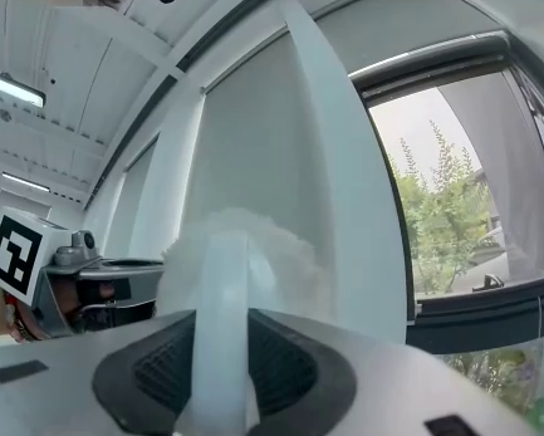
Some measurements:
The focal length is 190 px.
How far is pixel (375, 219) from where the picture was taken? 0.26m
From where this photo was taken, how far away is pixel (378, 314)? 0.22m
hey which is further back, pixel (251, 148) or pixel (211, 116) pixel (211, 116)
